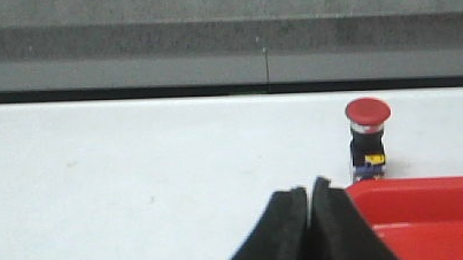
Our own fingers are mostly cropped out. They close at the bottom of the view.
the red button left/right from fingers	right: 5.7 cm
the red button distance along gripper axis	34.4 cm
